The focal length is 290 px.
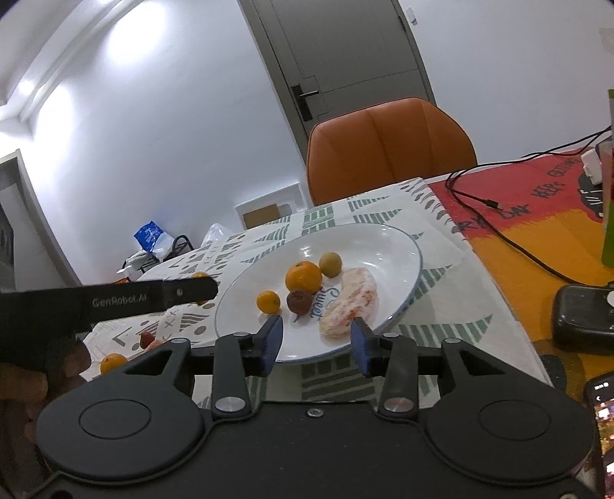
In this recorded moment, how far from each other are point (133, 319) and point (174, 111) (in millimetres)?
1658

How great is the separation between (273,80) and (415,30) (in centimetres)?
89.7

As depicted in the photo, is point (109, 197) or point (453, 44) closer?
point (453, 44)

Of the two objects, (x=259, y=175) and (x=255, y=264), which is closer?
(x=255, y=264)

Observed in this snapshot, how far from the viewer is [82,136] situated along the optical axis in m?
1.580

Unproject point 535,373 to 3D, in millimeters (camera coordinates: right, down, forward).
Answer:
(139, 76, 130)

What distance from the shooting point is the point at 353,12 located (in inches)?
48.34

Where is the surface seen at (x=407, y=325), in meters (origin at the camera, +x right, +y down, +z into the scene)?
(0.076, 0.059, 0.224)

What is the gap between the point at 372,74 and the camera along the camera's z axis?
1413 millimetres

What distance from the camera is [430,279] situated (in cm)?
25.9

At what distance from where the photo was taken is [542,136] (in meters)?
0.639

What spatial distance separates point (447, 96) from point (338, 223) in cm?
132.4

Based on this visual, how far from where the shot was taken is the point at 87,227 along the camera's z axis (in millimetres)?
1964

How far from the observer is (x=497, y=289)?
0.636ft

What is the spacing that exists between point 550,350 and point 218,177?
1.892 metres

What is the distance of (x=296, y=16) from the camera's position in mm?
1258

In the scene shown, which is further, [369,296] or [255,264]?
[255,264]

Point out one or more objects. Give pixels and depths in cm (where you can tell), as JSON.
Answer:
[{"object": "small orange fruit", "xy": [268, 301], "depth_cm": 29.1}, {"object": "small yellow-green fruit", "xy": [330, 264], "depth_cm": 31.0}, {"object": "peeled citrus segment", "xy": [350, 302], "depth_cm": 24.1}, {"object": "white plate", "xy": [383, 252], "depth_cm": 29.3}, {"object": "black cable", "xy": [523, 251]}, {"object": "dark red fruit", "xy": [298, 301], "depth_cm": 27.0}]
